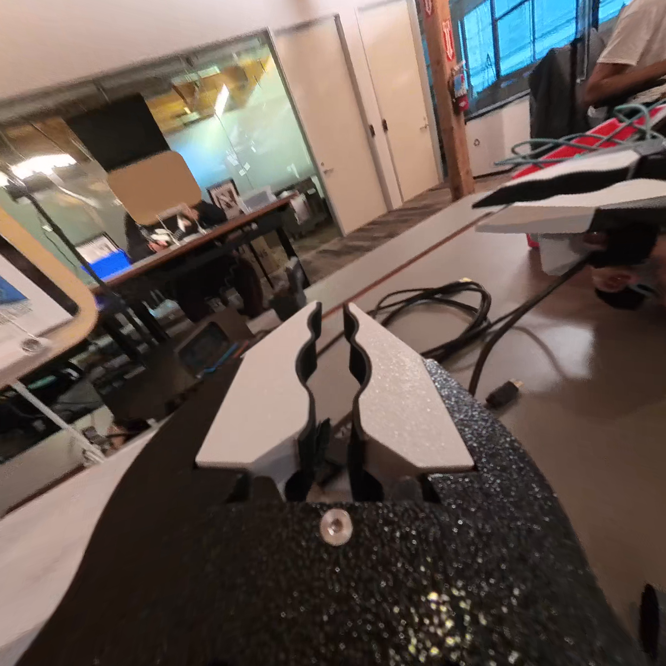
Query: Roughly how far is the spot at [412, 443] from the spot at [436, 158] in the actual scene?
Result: 5742 millimetres
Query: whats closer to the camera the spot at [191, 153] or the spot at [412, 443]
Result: the spot at [412, 443]
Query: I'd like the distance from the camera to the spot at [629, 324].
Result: 232 millimetres
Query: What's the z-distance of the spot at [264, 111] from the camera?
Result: 3386 millimetres
